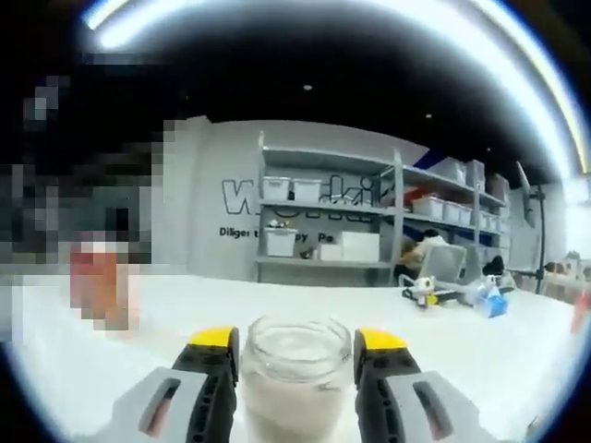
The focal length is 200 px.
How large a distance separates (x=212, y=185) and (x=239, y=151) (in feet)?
1.942

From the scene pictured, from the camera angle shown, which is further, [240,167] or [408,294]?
[240,167]

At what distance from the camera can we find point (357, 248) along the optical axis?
202.2 cm

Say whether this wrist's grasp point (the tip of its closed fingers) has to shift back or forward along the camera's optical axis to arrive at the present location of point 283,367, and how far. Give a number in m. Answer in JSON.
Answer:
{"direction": "back", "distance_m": 0.038}

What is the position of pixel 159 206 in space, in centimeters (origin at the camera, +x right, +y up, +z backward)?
(-190.9, 43.5, -221.7)

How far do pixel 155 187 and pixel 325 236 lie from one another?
2.510 m

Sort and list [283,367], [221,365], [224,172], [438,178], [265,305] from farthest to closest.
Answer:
1. [224,172]
2. [438,178]
3. [265,305]
4. [283,367]
5. [221,365]

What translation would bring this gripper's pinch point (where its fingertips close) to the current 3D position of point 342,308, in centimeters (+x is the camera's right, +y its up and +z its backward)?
(13.4, -17.1, -45.2)

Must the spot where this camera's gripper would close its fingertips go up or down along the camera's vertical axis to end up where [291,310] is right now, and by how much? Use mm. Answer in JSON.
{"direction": "down", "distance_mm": 160}

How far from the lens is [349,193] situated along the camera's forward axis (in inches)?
98.71

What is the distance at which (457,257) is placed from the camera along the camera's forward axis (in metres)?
1.249

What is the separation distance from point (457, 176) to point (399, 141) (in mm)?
1071

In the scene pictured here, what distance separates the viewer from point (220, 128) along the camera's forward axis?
7.927ft

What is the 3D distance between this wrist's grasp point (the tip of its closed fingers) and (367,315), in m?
0.474

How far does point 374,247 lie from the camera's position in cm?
203.1

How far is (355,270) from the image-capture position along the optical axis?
2.475 meters

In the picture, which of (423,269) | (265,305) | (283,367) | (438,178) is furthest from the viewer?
(438,178)

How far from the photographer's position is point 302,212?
2495 mm

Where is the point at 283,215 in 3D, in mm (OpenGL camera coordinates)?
(-170, 280, -2485)

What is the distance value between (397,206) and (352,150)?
3.670 feet

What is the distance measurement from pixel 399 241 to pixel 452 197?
1.561 metres

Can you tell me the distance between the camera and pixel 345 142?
2462mm

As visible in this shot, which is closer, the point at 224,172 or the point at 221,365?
the point at 221,365

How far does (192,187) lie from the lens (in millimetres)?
2310

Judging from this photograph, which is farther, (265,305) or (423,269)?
(423,269)

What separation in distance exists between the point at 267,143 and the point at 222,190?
0.896 metres

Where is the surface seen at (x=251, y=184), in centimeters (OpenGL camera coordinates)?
(-59.2, 70.7, -247.8)
